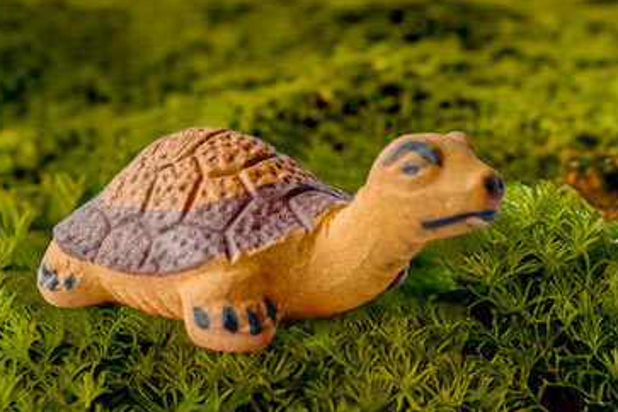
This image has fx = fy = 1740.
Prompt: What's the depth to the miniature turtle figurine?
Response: ~182 mm

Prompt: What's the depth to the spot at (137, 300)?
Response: ~186 mm

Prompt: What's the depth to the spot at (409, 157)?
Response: ~176 mm

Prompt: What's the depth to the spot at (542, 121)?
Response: ~254 mm

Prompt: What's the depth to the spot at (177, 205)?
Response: ~186 mm

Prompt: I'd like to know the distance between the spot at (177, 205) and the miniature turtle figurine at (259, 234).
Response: ~10 mm

